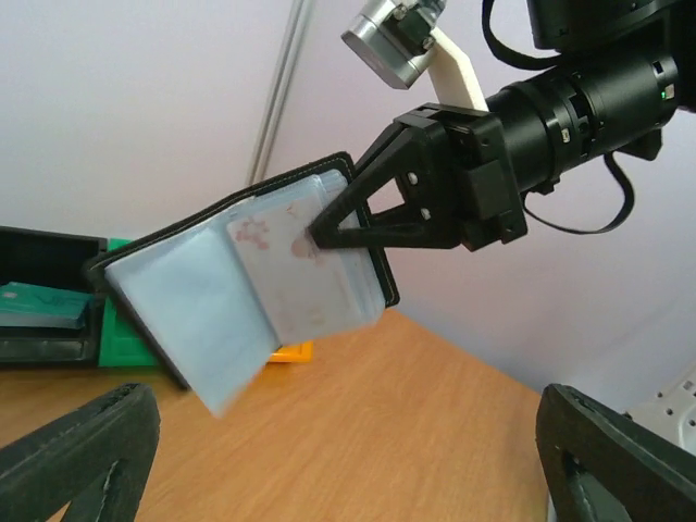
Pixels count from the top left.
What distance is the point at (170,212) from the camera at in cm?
Approx. 79.2 cm

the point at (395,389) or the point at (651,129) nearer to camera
The point at (651,129)

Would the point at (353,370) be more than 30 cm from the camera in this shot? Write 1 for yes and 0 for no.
1

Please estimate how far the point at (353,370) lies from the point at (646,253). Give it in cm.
Approx. 47.2 cm

